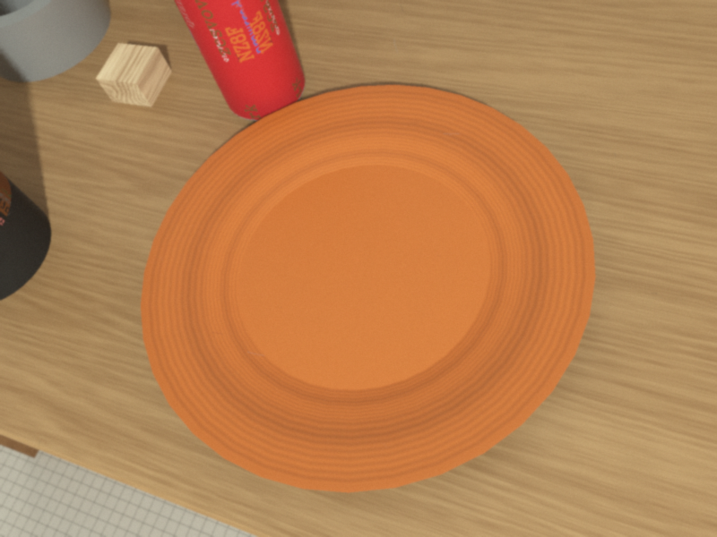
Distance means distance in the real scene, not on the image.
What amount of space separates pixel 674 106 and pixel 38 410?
1.262 feet

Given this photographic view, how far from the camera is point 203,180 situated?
0.397 meters

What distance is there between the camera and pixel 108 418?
0.351 metres

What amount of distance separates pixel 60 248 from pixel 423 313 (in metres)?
0.228

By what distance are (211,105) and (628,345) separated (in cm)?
29.6

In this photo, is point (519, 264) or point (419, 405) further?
point (519, 264)

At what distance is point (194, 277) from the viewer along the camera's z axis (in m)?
0.370

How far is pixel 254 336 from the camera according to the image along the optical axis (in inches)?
13.92

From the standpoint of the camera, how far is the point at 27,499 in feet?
4.118

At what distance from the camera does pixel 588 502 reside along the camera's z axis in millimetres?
290

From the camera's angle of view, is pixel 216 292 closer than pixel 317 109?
Yes

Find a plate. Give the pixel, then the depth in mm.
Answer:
[367, 288], 355 mm

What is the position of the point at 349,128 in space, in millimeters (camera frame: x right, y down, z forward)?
(-5, -83, 400)

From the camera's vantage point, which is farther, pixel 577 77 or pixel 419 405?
pixel 577 77

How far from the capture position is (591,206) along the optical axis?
358 millimetres

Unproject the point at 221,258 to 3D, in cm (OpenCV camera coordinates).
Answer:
(-7.6, -0.6, 37.7)

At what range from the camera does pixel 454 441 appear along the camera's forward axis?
0.978 feet

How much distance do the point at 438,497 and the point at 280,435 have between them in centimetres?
7.7
